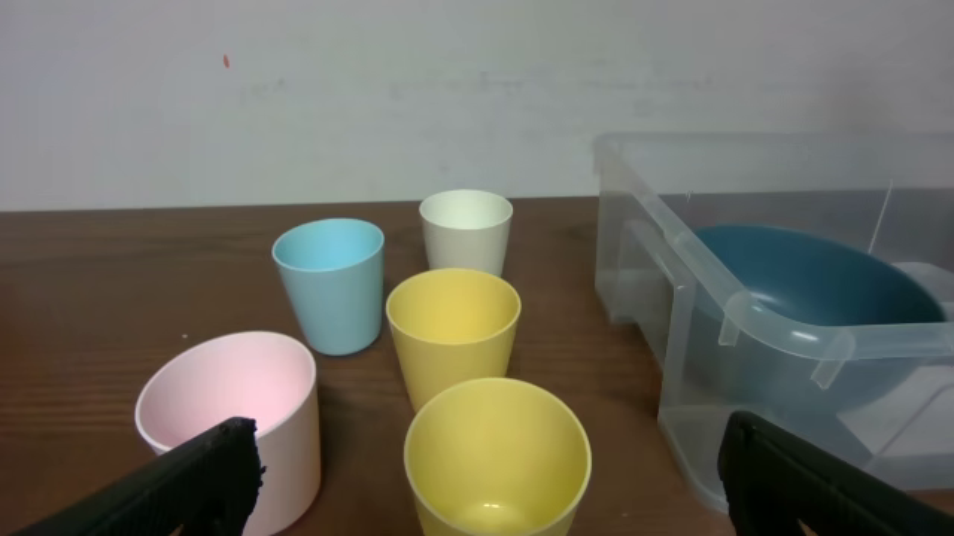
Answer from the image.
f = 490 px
If I poke the left side of the yellow cup near (452, 307), as seen in the image, does it move closer to the pink cup near (246, 374)?
No.

In a horizontally flipped copy of this photo, which side of the pink cup near (246, 374) would the yellow cup near (452, 307) be on: right or left?
Left.

Would the horizontal pixel coordinate of the centre be smaller than that of the light blue cup near (325, 253)?
No.

